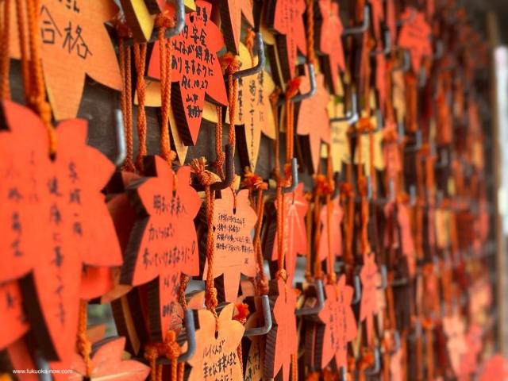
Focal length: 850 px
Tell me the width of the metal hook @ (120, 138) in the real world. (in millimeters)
4 mm
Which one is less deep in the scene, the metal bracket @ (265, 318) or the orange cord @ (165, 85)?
the orange cord
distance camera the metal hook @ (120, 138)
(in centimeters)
44.5 cm
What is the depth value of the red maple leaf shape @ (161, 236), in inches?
18.8 in
